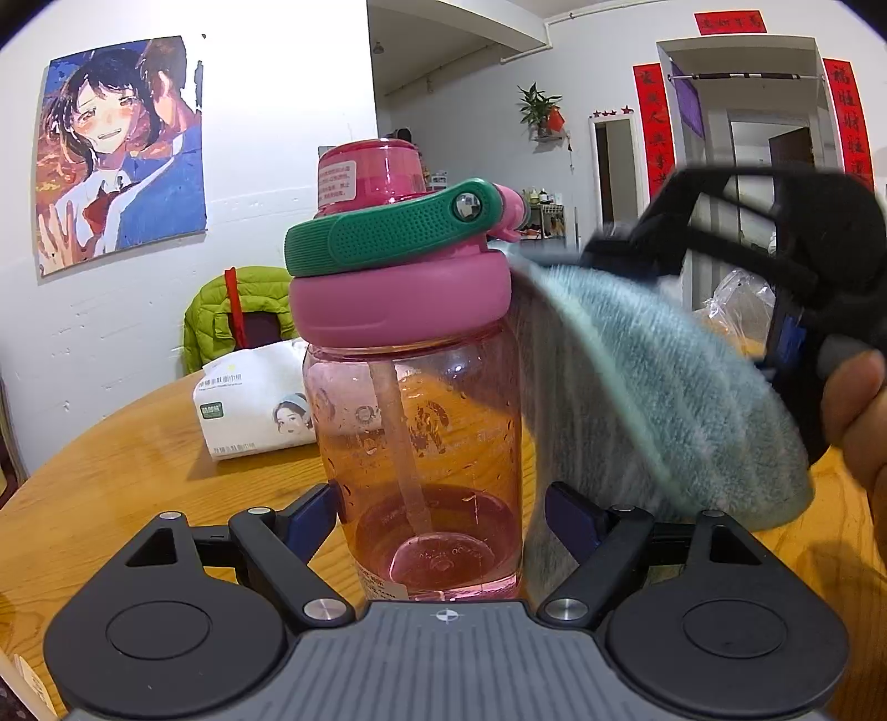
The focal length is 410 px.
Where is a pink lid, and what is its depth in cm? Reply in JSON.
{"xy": [399, 305], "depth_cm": 8.7}
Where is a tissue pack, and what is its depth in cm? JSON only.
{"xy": [249, 410], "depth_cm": 30.8}
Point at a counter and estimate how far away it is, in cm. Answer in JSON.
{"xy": [111, 488], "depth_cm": 28.3}
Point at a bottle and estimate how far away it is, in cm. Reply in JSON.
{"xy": [422, 420], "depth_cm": 10.2}
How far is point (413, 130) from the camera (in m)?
3.46
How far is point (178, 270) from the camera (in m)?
1.23
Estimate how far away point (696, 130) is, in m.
2.34
